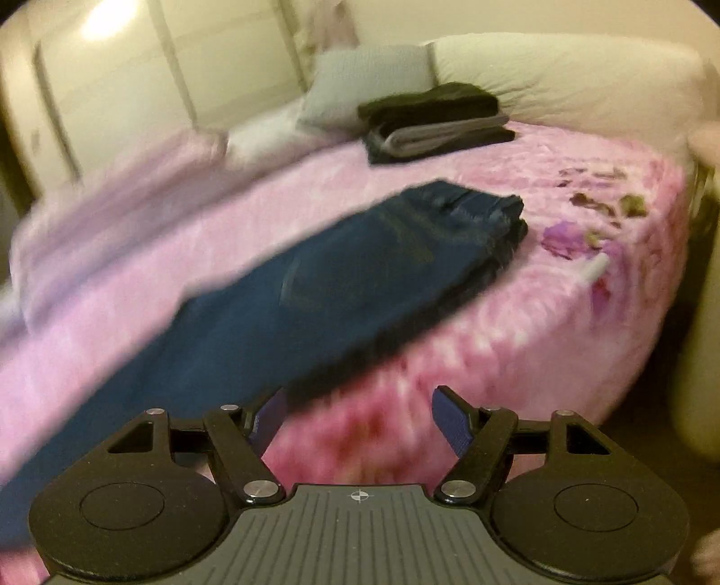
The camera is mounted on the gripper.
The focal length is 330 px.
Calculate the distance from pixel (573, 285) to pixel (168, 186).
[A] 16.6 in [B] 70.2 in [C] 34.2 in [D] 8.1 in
C
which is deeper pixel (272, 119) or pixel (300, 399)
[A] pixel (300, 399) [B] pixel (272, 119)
B
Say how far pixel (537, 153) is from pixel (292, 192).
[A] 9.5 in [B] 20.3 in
B
